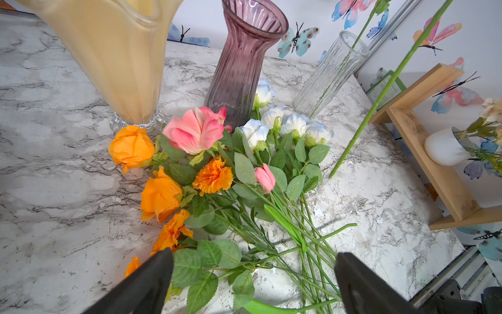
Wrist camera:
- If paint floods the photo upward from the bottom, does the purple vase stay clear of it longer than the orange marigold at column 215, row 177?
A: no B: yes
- B
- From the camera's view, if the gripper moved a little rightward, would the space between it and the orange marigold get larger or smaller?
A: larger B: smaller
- A
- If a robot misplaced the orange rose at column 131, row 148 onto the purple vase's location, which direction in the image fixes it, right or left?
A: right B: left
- B
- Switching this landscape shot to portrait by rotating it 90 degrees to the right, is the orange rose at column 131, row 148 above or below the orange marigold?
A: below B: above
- B
